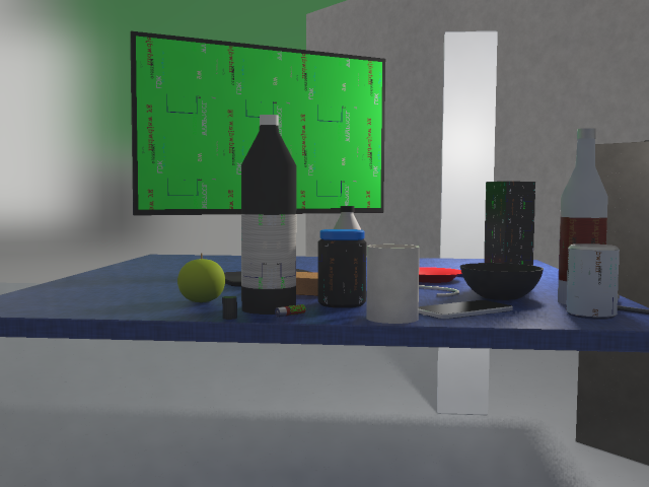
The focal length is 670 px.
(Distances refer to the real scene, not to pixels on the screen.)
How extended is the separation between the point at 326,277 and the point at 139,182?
461mm

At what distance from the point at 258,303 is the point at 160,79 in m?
0.549

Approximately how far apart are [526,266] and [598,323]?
287mm

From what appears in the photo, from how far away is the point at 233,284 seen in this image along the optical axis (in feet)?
4.453

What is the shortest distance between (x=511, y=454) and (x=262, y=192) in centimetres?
148.1

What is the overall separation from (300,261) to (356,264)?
758 millimetres

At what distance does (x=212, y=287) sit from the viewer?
113.0 centimetres

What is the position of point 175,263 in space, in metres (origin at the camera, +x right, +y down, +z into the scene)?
(-0.393, 0.052, 1.784)

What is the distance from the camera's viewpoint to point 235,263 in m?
1.793

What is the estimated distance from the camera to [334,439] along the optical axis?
2.234 m

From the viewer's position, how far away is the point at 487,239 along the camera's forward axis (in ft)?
4.515

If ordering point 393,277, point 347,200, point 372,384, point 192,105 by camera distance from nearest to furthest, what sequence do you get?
point 393,277 < point 192,105 < point 347,200 < point 372,384

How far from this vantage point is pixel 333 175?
4.975ft

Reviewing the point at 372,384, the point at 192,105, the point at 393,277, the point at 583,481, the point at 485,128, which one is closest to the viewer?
the point at 393,277

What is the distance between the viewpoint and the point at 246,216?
1052 millimetres

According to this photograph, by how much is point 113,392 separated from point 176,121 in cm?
173.0

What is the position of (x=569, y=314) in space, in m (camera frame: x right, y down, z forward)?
(0.384, 0.111, 1.058)

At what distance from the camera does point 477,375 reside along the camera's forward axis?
2476 mm

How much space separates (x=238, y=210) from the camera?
1.424 meters

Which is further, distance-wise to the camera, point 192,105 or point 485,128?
point 485,128

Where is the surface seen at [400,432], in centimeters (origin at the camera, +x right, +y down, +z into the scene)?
(25.8, 64.6, 230.4)

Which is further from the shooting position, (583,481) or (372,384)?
(372,384)

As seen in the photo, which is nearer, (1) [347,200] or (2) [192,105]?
(2) [192,105]
